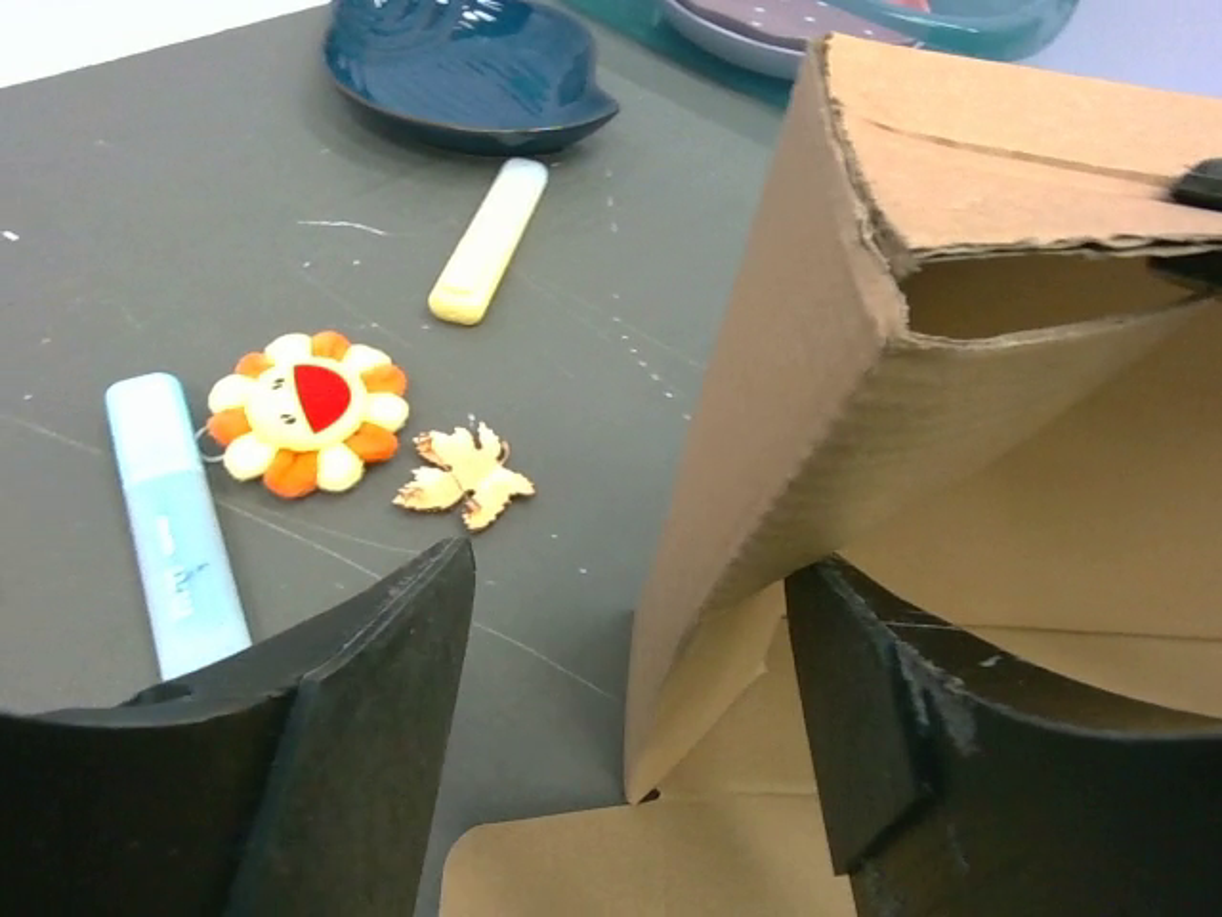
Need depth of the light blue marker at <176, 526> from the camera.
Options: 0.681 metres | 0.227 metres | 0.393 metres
0.227 metres
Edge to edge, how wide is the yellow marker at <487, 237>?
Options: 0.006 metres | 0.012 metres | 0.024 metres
0.024 metres
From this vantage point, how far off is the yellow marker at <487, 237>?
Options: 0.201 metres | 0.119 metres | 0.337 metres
0.337 metres
